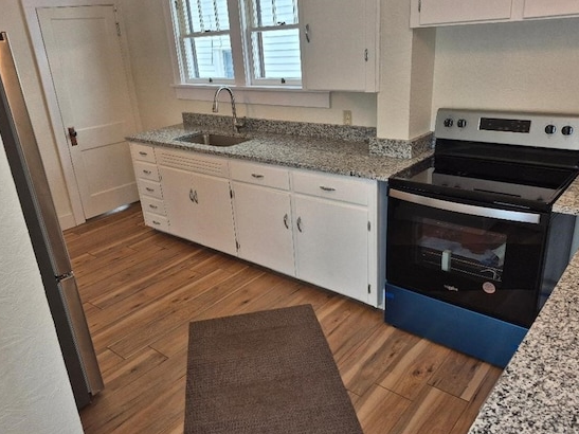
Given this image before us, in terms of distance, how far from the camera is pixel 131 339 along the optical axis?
262 centimetres

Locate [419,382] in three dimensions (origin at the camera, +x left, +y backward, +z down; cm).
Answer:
(-62, -219, 79)

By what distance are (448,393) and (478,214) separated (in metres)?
0.84

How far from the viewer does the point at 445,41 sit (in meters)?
2.53

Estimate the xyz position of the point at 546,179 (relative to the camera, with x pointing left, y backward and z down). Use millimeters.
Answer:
(-1251, -2208, -183)

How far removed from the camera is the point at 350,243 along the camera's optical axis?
2.61 metres

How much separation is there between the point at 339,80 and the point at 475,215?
113cm

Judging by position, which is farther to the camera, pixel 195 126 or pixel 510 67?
pixel 195 126

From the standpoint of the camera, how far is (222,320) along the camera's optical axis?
8.97 feet

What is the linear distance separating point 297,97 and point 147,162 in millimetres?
1352

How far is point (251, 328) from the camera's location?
2635 millimetres

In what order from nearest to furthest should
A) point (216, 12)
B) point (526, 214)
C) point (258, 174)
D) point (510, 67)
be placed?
point (526, 214), point (510, 67), point (258, 174), point (216, 12)

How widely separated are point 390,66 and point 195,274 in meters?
1.94

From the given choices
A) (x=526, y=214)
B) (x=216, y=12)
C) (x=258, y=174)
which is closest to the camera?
(x=526, y=214)

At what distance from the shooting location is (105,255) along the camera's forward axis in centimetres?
368

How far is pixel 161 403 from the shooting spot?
2141 mm

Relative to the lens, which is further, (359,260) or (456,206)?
(359,260)

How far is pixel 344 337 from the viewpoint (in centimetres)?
253

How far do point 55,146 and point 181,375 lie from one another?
273 centimetres

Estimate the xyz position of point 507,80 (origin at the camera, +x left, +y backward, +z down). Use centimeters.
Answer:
(-116, -240, -72)

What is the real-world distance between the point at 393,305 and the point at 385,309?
7 centimetres

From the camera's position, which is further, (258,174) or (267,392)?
(258,174)

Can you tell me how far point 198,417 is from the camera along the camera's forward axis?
2044mm
